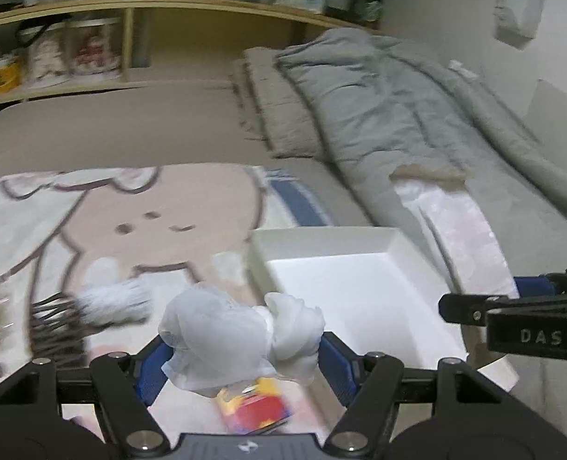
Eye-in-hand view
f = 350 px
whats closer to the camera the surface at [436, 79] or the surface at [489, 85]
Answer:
The surface at [436, 79].
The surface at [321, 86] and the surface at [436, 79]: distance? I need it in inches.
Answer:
They're about 12 in apart.
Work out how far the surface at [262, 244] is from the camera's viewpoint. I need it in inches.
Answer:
It's 17 in away.
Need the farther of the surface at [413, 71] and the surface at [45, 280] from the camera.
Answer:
The surface at [413, 71] sits farther back.
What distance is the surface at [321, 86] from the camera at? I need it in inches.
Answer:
Looks like 28 in.
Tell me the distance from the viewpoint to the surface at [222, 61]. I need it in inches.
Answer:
47 in from the camera.
